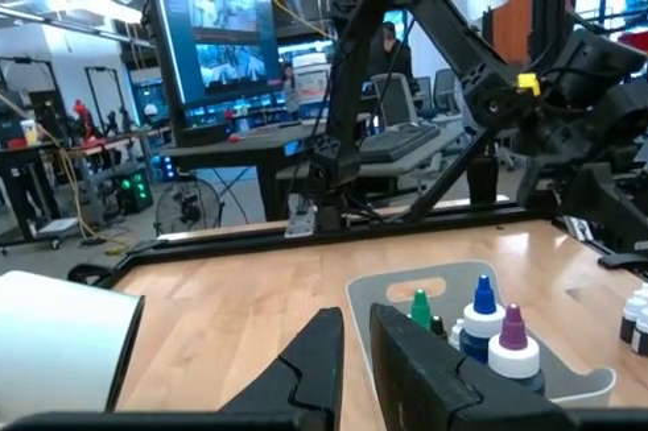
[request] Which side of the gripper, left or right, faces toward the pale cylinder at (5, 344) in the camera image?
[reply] left
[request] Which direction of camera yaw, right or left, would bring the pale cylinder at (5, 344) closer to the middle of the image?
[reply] left
